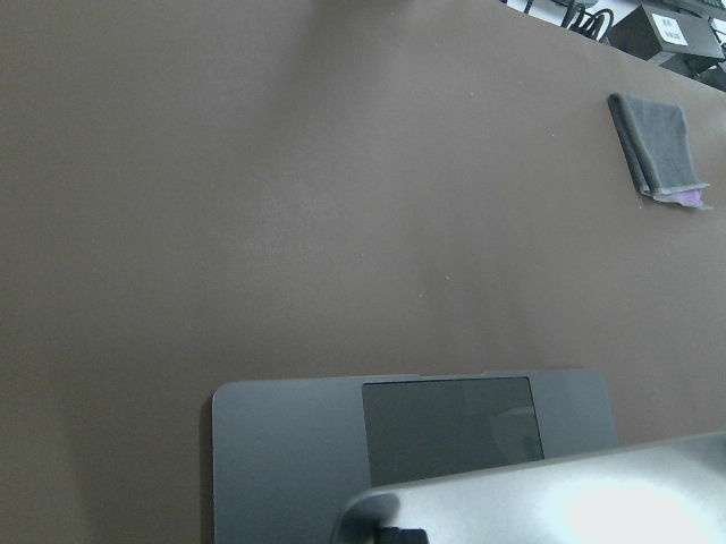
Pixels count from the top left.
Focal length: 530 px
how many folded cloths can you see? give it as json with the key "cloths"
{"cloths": 1}
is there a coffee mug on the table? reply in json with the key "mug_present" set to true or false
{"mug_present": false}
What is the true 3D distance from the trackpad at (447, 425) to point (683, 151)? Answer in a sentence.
Measured point to point, the trackpad at (447, 425) and point (683, 151) are 0.494m apart.
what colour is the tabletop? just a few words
dull brown
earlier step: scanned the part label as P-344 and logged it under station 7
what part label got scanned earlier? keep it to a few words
P-344
